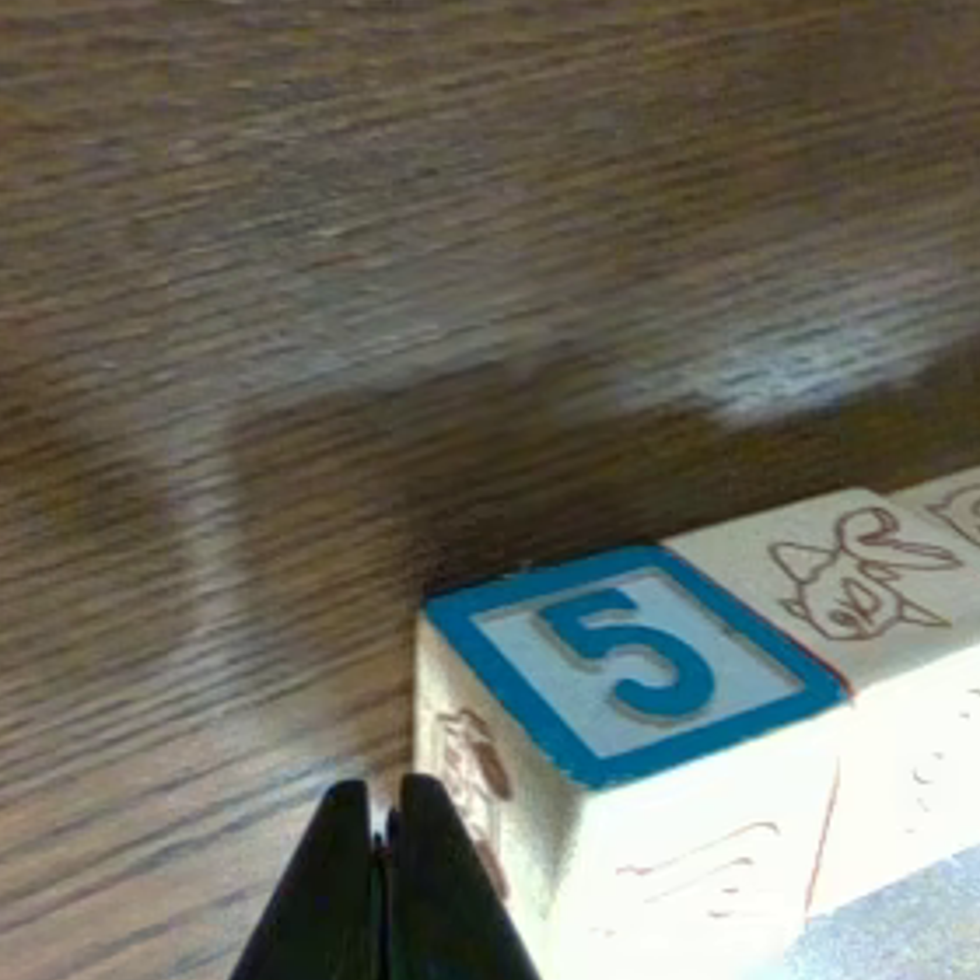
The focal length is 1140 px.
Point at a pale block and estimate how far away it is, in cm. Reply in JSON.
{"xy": [939, 631], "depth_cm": 10.9}
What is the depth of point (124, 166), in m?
0.09
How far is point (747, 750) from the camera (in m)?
0.10
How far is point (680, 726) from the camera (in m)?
0.10
